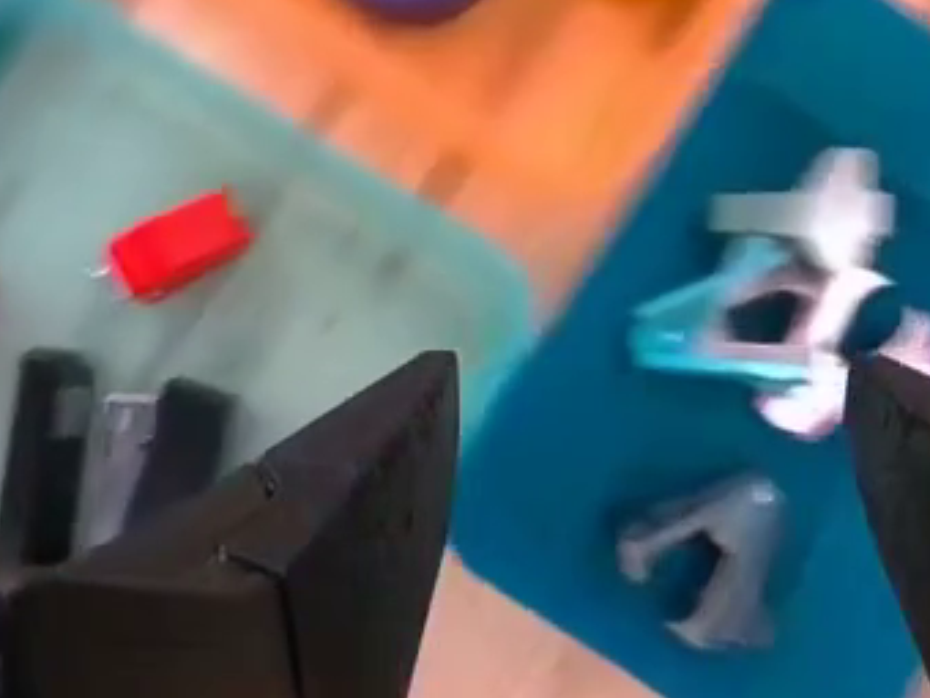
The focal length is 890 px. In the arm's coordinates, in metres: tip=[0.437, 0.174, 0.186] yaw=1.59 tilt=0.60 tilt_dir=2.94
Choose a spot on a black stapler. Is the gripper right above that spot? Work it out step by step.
Black stapler: at (108, 453)
Spot straight below the gripper: (532, 446)
Error right in the picture ~ -0.117 m
Error up in the picture ~ -0.003 m
Picture right, in the arm's axes = (cos(yaw), sin(yaw)) = (cos(1.59), sin(1.59)) = (-0.019, 1.000)
Picture up, in the arm's axes = (-sin(yaw), cos(yaw)) = (-1.000, -0.019)
Move = error right * picture right + error up * picture up = -0.117 * (-0.019, 1.000) + (-0.003) * (-1.000, -0.019) = (0.005, -0.117) m
New position = tip + move = (0.437, 0.174) + (0.005, -0.117) = (0.442, 0.057) m
Length of the move = sqrt(0.005**2 + (-0.117)**2) = 0.117 m
Lined up (within 0.02 m)? 0.117 >= 0.02, so no
